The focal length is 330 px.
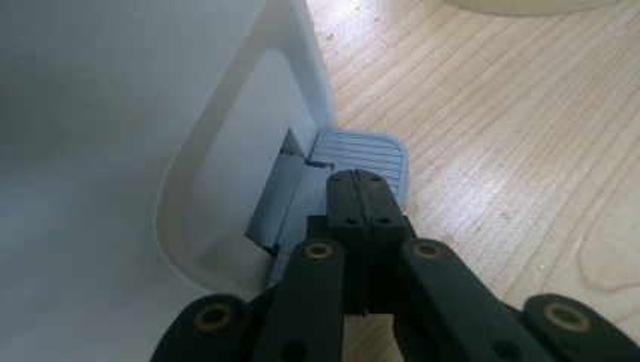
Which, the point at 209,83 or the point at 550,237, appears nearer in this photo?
the point at 209,83

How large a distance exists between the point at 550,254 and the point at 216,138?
0.11 metres

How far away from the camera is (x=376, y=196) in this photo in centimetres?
9.0

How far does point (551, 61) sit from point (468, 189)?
0.07 metres

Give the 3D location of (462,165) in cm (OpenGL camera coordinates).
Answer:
(5.7, 0.6, -13.1)

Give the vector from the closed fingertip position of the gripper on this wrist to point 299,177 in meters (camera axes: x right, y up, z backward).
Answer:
(-0.018, 0.009, -0.017)

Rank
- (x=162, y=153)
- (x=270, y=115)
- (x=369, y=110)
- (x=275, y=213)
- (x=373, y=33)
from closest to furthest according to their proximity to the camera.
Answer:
(x=162, y=153) → (x=270, y=115) → (x=275, y=213) → (x=369, y=110) → (x=373, y=33)

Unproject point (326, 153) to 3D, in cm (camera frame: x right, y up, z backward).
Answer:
(0.3, 1.2, -13.5)

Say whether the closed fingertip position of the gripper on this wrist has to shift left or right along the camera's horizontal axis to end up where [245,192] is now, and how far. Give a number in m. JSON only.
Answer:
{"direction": "left", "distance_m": 0.032}

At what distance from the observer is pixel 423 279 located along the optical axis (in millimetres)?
62

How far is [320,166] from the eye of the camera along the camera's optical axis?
0.14 meters

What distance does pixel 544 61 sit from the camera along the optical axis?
0.14 m

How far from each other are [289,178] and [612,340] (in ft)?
0.33

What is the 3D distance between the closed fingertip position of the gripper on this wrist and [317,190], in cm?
1.5

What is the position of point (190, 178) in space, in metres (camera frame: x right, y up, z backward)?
(-0.029, 0.001, -0.074)

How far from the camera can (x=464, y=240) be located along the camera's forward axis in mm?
118

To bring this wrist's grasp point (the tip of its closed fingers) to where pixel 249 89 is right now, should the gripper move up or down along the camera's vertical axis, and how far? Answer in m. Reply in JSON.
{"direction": "up", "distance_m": 0.031}

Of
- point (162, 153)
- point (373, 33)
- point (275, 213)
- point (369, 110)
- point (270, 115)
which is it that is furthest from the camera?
point (373, 33)

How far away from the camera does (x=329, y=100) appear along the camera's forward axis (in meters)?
0.14

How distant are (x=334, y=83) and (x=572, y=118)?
0.339ft

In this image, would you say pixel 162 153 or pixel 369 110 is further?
pixel 369 110

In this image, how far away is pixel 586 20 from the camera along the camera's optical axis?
0.474ft

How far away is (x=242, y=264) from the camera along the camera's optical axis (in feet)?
0.28

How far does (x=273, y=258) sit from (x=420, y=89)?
0.341 ft

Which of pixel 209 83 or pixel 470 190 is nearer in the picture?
pixel 209 83

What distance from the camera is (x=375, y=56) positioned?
169 millimetres

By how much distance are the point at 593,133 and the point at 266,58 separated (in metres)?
0.12
